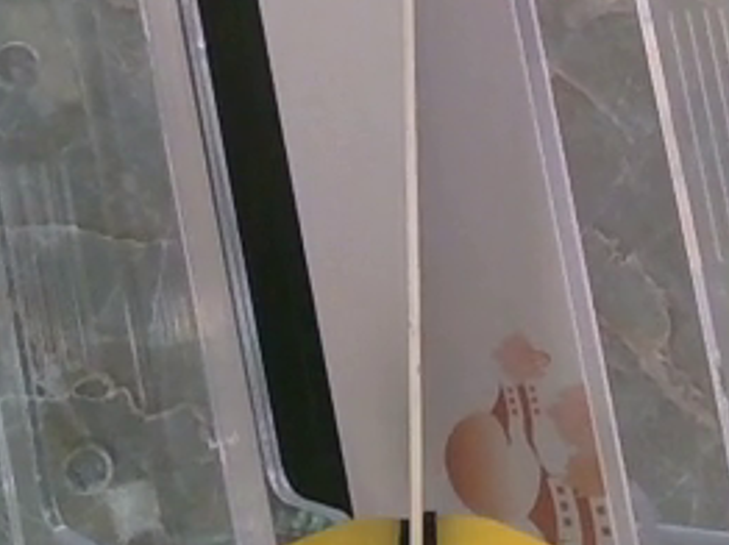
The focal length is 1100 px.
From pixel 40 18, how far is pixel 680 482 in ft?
0.474

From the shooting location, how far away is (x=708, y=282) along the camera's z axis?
221 mm

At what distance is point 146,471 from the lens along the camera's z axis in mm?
171

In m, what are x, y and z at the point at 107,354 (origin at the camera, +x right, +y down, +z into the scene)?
(-0.039, 0.012, 0.170)

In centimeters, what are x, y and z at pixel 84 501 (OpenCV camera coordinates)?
(-4.1, 3.4, 16.7)

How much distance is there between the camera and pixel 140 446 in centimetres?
17.1

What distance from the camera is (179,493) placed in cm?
17.3

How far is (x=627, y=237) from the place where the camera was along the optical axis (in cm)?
21.2

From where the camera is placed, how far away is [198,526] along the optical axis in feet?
0.572

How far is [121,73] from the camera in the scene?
0.173 metres

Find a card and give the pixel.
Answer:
(485, 93)

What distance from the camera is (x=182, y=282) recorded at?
6.89 inches
